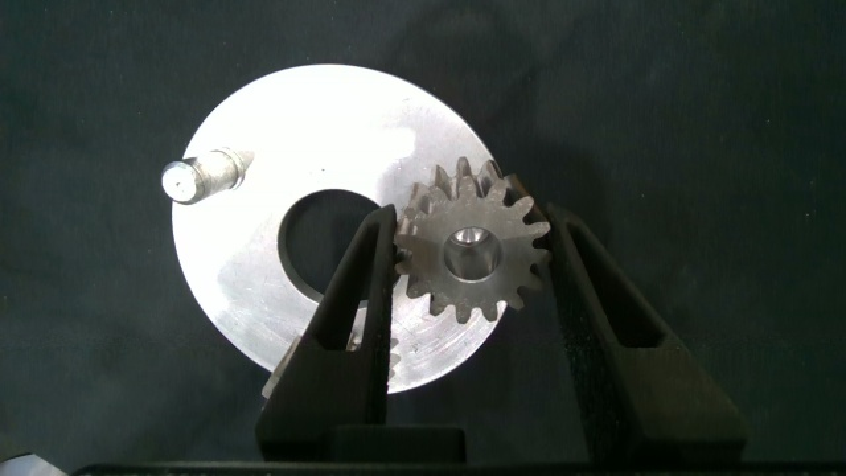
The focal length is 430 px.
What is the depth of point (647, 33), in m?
0.139
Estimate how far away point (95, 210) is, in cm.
18.1
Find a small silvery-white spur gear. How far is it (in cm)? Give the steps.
Position in the image: (463, 222)
Opposite edges: (412, 191), (520, 295)
Apparent size = √((520 - 412)² + (295 - 191)²) = 150 px
Real size ≈ 3.9 cm
Depth = focal length · real size / apparent size = 430 · 3.9 / 150 = 11.2 cm
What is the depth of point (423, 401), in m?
0.197
